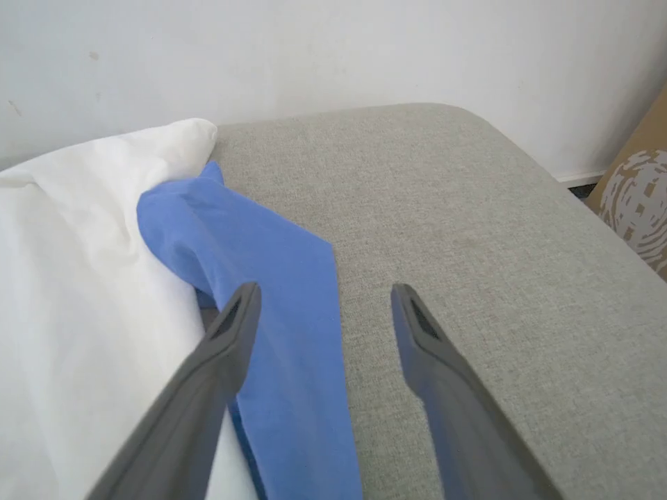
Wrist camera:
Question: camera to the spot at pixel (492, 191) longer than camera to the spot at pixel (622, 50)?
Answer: No

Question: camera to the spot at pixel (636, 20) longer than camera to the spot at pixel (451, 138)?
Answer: Yes

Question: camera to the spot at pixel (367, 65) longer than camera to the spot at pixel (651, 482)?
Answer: Yes

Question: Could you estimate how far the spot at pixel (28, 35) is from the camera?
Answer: 14.6 inches

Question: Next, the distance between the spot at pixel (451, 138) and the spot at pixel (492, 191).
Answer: 3.6 inches

